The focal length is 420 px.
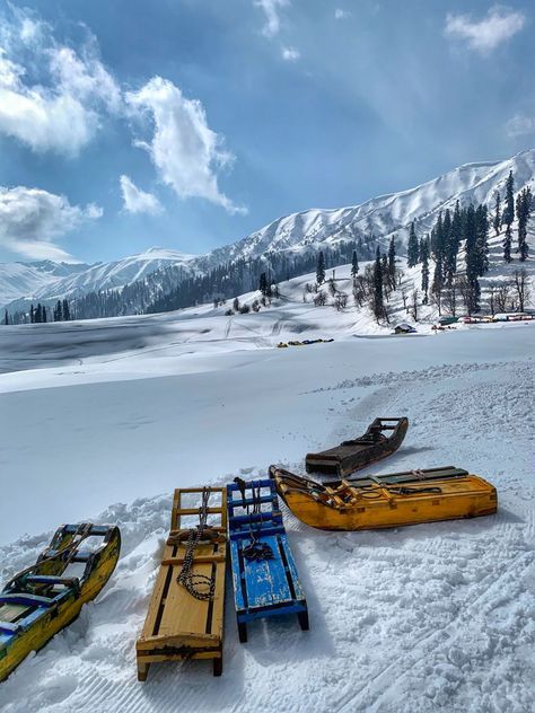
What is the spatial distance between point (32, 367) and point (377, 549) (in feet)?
191

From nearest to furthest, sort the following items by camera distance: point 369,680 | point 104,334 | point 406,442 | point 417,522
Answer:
point 369,680 < point 417,522 < point 406,442 < point 104,334

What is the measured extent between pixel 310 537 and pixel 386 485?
171 centimetres

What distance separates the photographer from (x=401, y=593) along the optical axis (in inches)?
192

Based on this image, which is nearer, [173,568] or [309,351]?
[173,568]

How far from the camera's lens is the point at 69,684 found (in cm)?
397

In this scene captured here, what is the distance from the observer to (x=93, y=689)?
392 centimetres

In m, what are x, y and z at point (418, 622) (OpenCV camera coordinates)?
(1.61, 2.83, 4.44)

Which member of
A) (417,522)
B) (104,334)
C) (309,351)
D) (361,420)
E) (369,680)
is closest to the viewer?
(369,680)

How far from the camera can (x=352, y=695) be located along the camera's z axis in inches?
145

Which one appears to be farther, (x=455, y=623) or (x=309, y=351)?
(x=309, y=351)

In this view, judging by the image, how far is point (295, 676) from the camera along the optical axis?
155 inches

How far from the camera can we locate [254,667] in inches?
160

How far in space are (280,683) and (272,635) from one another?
0.58 metres

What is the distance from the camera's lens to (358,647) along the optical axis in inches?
166

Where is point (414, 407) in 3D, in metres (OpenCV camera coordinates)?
(4.95, 1.73, 13.99)

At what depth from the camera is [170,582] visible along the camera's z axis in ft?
16.2

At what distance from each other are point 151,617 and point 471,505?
192 inches

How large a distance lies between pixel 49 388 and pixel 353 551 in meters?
16.5

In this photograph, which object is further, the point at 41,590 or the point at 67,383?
the point at 67,383

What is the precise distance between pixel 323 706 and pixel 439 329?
6077 cm

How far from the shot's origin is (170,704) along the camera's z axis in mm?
3746

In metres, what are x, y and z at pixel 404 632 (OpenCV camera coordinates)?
(1.43, 2.87, 4.33)
